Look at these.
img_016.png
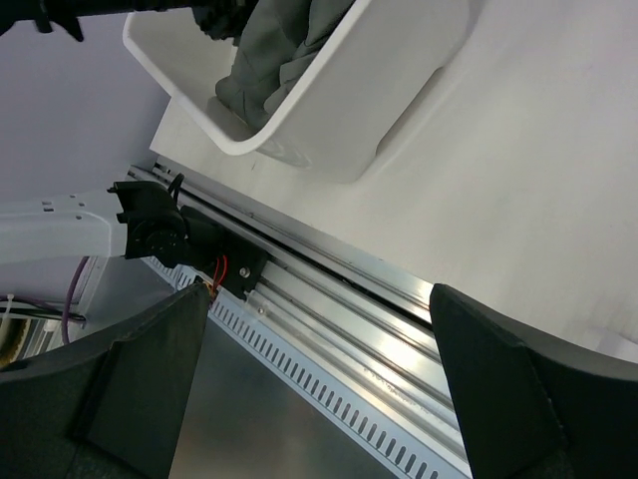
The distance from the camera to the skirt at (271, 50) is 329 millimeters.
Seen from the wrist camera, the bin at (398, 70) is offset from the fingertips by 73 millimeters to the right.
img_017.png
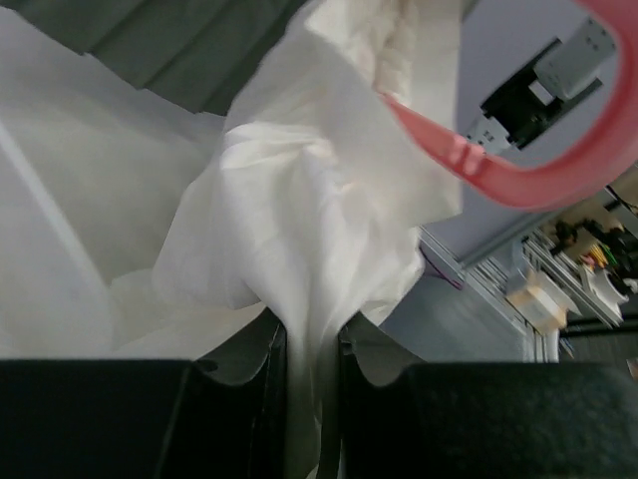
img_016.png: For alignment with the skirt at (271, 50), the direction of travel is left.
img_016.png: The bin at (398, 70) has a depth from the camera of 361 millimeters.
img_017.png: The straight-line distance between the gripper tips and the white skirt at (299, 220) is 36 millimeters.
